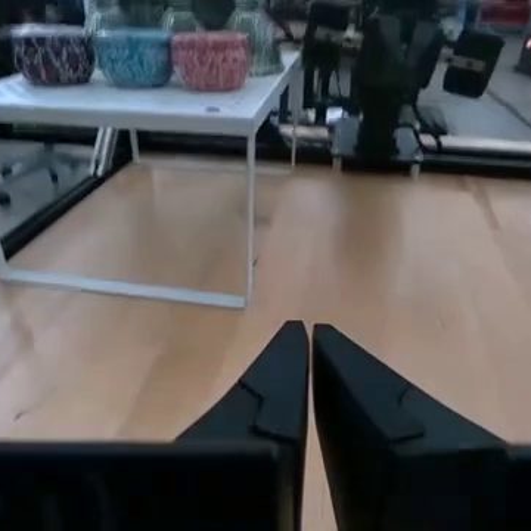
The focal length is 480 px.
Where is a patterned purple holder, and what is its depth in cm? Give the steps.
Position in the image: (55, 53)
Endpoints: (14, 54), (93, 54)
Apparent size = 93 - 14 = 79 px
Actual size ≈ 5.9 cm
Depth = focal length · actual size / apparent size = 480 · 5.9 / 79 = 35.8 cm
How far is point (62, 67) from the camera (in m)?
0.37
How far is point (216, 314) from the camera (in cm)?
38.1
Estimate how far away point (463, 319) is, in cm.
38.1
